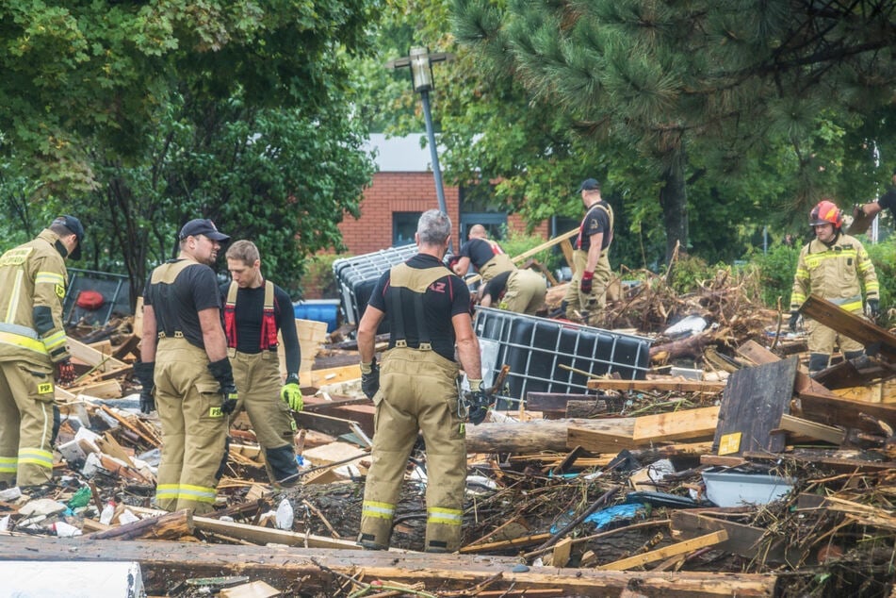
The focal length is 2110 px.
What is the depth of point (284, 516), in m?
12.59
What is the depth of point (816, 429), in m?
11.99
